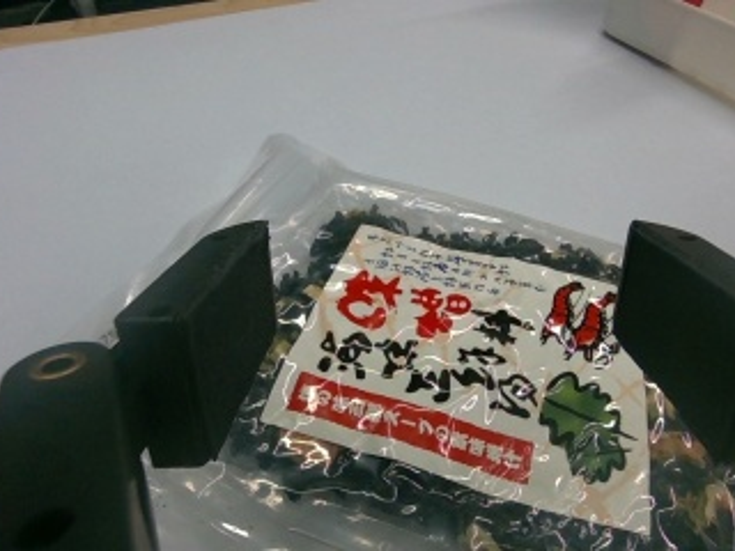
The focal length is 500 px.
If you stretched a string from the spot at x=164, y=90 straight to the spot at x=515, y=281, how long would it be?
Approx. 24.6 centimetres

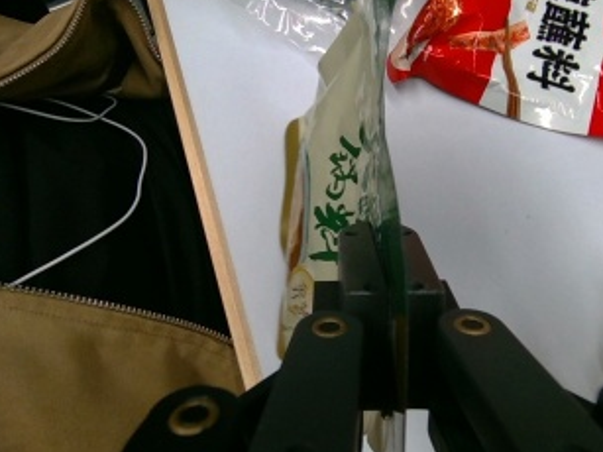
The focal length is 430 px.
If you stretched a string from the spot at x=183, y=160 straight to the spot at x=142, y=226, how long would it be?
Approx. 6.3 centimetres

